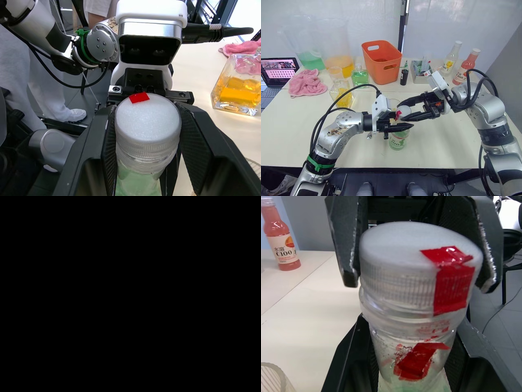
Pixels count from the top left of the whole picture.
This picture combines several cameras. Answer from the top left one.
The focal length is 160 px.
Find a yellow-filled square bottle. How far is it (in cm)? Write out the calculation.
Location: (239, 87)
Endpoints: (235, 53), (235, 112)
Apparent span = 112 − 53 = 59 px
True span ≈ 13.3 cm
Depth = focal length × true span / apparent span = 160 × 13.3 / 59 = 36.1 cm
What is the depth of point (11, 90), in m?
0.568
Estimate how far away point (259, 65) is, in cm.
30.1
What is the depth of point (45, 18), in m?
0.257
